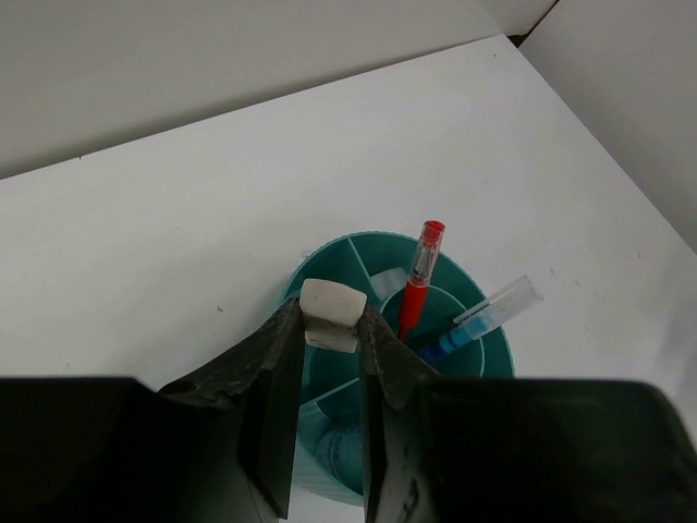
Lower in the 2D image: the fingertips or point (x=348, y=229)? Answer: The fingertips are lower in the 2D image.
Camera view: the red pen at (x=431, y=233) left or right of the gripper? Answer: For alignment with the red pen at (x=431, y=233), the direction of travel is right.
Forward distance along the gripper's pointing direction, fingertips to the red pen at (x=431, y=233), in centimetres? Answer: The remaining forward travel before the fingers are even with the red pen at (x=431, y=233) is 4.7 cm.
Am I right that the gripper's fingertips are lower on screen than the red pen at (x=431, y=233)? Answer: Yes.
